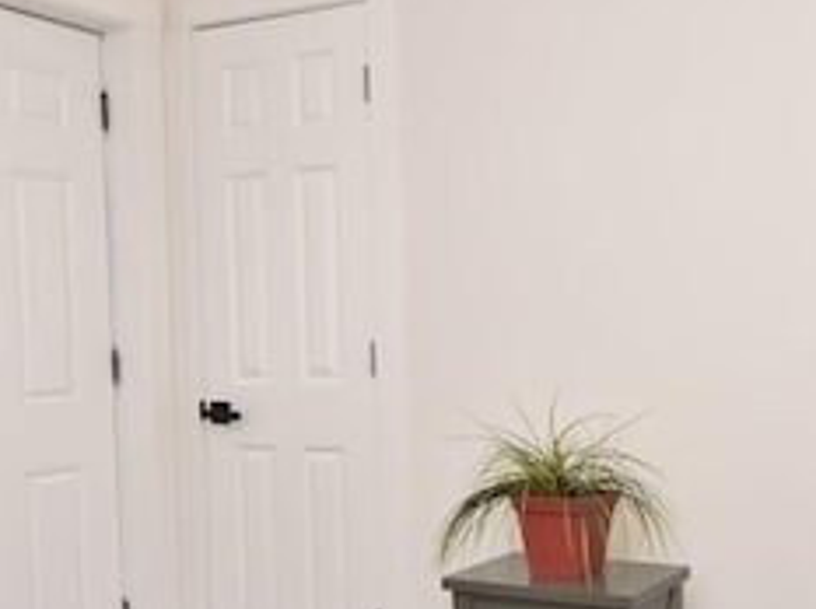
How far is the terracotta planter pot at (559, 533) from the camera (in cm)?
243.8
